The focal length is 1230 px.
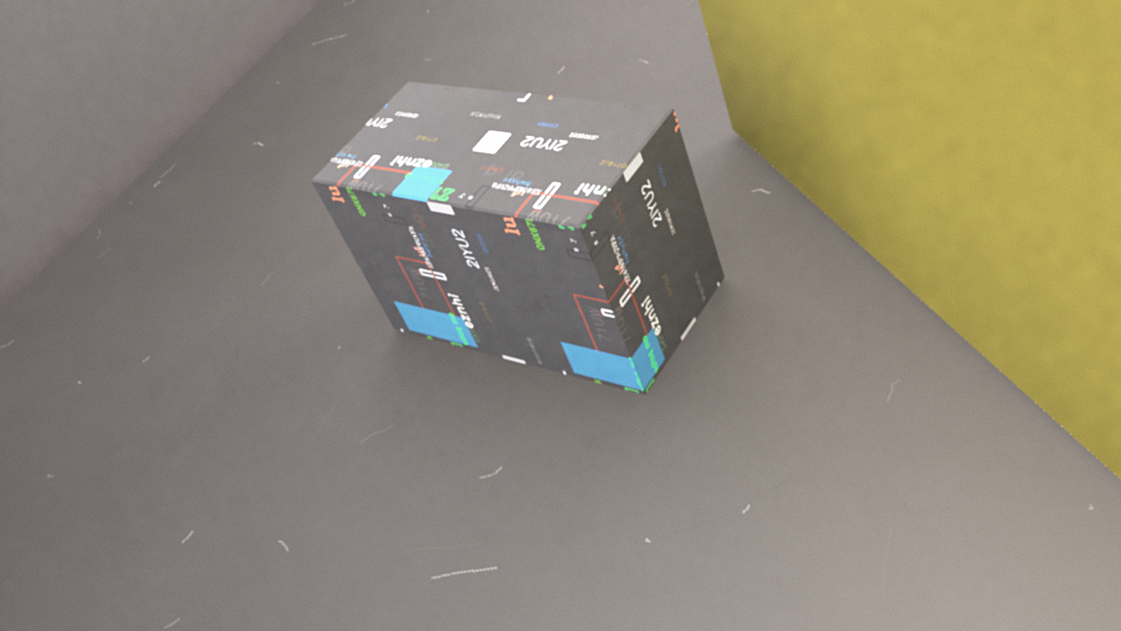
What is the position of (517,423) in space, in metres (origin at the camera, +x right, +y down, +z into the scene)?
(-0.015, 0.039, 0.439)

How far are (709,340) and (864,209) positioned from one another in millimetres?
70

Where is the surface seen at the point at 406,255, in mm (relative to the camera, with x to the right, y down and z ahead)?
(-56, -22, 449)

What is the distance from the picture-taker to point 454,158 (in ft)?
1.40

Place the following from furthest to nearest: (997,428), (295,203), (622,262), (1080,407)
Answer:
(295,203) > (622,262) > (997,428) > (1080,407)

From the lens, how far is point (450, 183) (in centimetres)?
41.7

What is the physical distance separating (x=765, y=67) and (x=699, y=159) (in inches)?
3.02

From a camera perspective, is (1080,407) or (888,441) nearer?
(1080,407)

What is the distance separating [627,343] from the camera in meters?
0.41

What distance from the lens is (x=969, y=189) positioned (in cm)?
34.4

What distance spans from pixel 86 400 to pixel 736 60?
1.015 ft

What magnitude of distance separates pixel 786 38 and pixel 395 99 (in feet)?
0.49

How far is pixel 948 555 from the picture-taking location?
348 mm

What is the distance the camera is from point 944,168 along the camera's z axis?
13.86 inches

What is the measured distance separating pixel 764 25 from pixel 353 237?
0.17 meters

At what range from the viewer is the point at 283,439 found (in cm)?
47.2

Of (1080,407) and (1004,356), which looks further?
(1004,356)

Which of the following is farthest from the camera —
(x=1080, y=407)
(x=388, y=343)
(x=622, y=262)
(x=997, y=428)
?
(x=388, y=343)

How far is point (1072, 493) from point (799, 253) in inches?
5.59

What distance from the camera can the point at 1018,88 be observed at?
294mm

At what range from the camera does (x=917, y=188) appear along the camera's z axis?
0.38 metres

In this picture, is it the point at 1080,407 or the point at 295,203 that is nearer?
the point at 1080,407

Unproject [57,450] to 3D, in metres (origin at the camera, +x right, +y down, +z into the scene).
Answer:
(-0.209, 0.056, 0.512)
